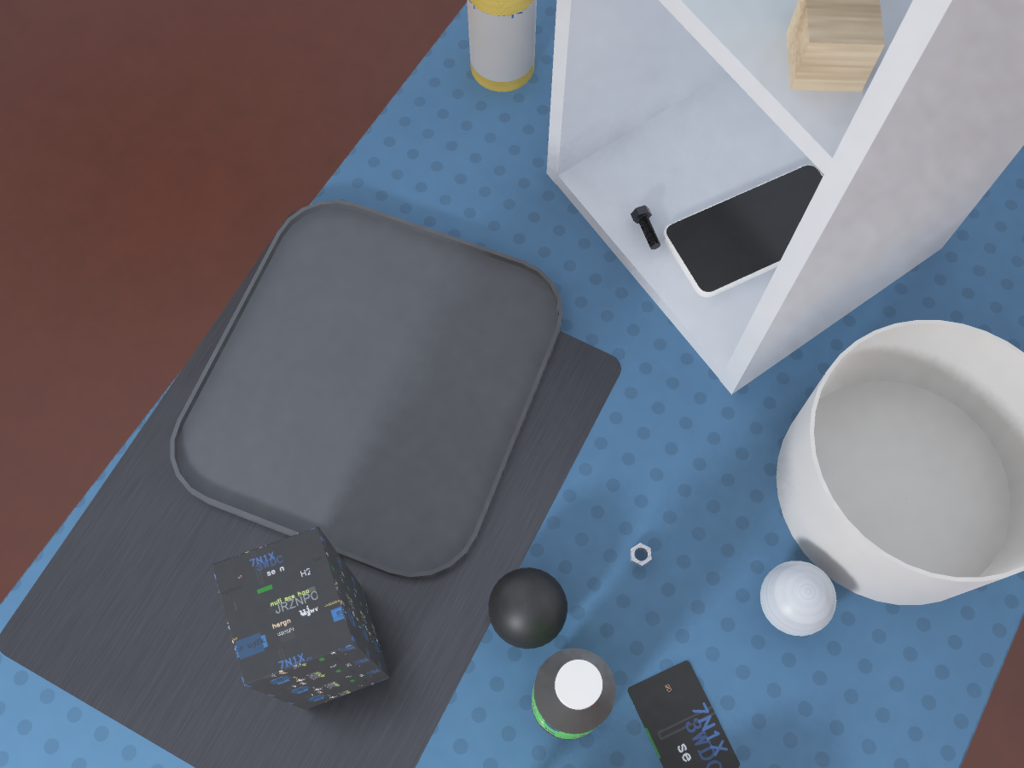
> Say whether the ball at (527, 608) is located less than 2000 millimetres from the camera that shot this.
yes
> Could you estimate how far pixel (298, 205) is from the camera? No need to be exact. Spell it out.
one thousand seven hundred forty-two millimetres
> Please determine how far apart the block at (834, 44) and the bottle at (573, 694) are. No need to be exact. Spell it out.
four hundred seventeen millimetres
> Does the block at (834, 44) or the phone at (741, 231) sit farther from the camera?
the phone
